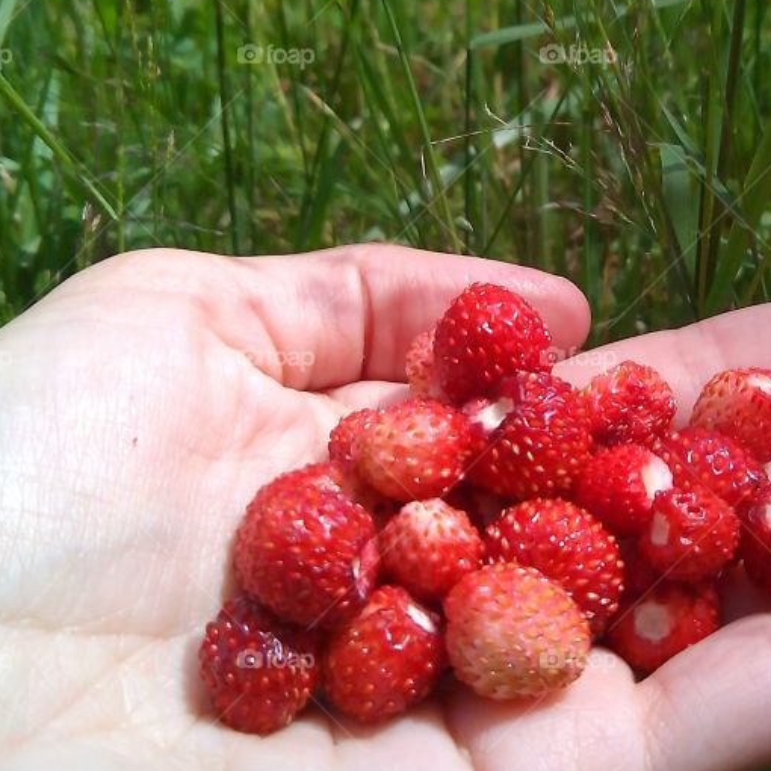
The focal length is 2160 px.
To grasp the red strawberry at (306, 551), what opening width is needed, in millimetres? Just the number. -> 17
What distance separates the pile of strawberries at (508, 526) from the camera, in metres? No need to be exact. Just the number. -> 0.26
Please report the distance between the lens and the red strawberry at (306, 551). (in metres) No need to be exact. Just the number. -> 0.25
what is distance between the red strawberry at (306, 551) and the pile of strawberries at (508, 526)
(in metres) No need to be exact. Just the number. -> 0.03
